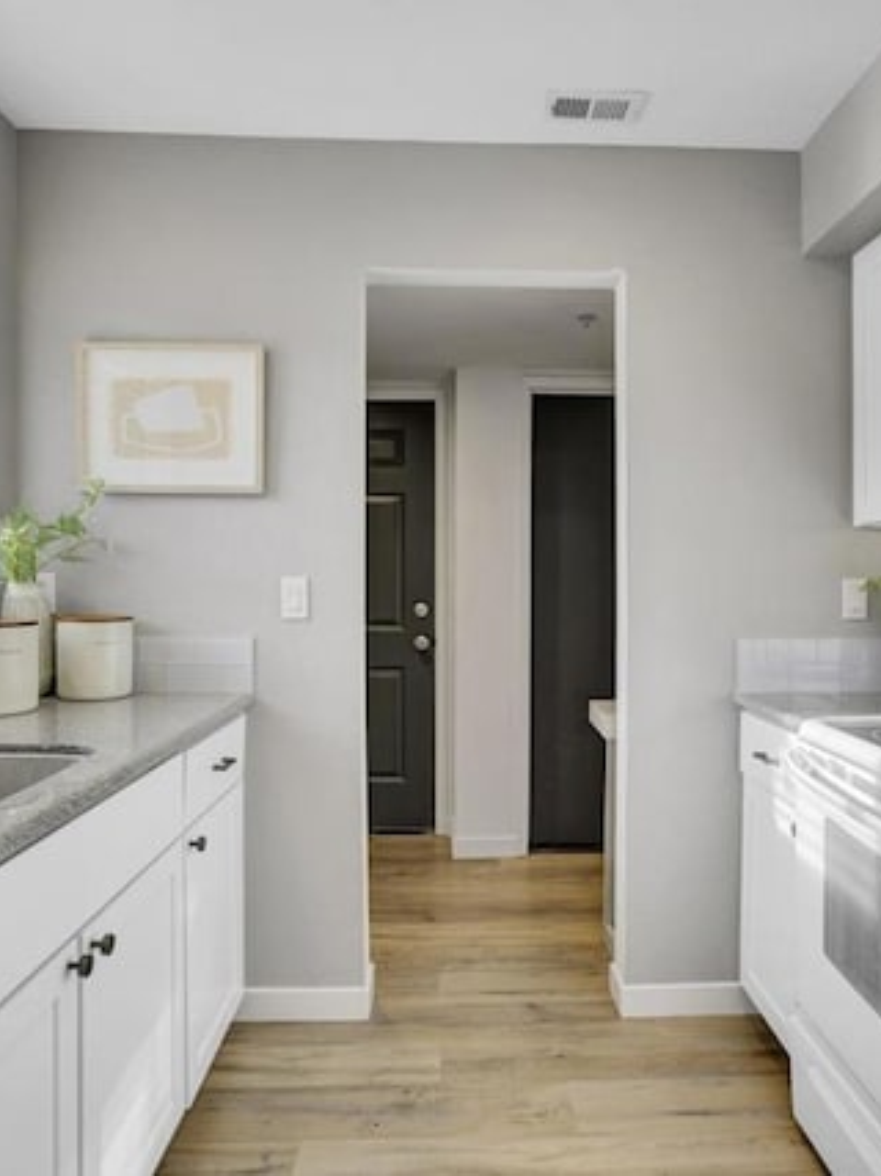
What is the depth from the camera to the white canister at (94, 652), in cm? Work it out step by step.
Opposite edges: (94, 614), (94, 702)
Physical size parallel to the image plane: about 20.9 cm
Size in the image = 702 - 614 = 88 px
Focal length: about 910 px
Depth = focal length * physical size / size in the image = 910 * 20.9 / 88 = 216.1 cm
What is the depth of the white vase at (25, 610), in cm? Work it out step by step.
Opposite edges: (42, 581), (41, 695)
Physical size parallel to the image plane: about 27.0 cm
Size in the image = sqrt((42 - 41)^2 + (695 - 581)^2) = 114 px
Depth = focal length * physical size / size in the image = 910 * 27.0 / 114 = 215.5 cm
